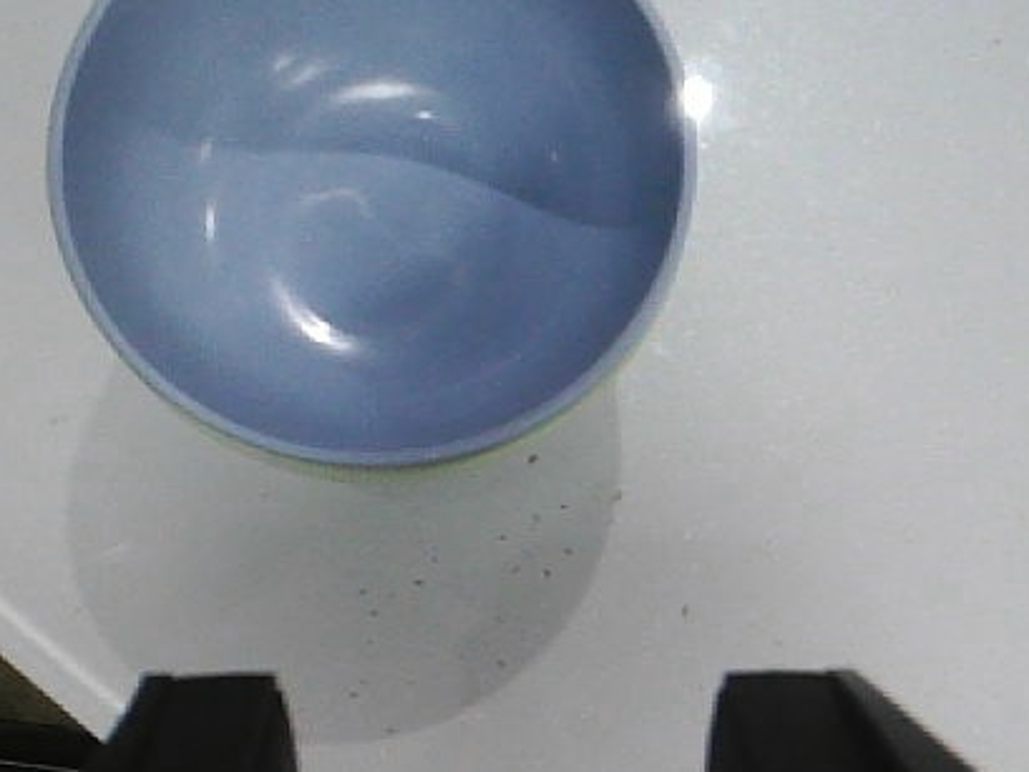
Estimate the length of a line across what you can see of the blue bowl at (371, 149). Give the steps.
Real size ~ 13.5 cm
Edges: (51, 164), (690, 164)
Size in the image = 690 - 51 = 639 px
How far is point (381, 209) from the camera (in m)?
0.320
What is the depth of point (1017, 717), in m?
0.300
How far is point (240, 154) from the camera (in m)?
0.310
